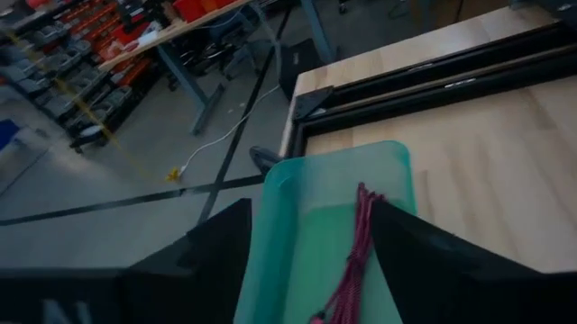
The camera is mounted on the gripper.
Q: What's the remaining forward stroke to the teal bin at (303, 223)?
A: 15.5 cm
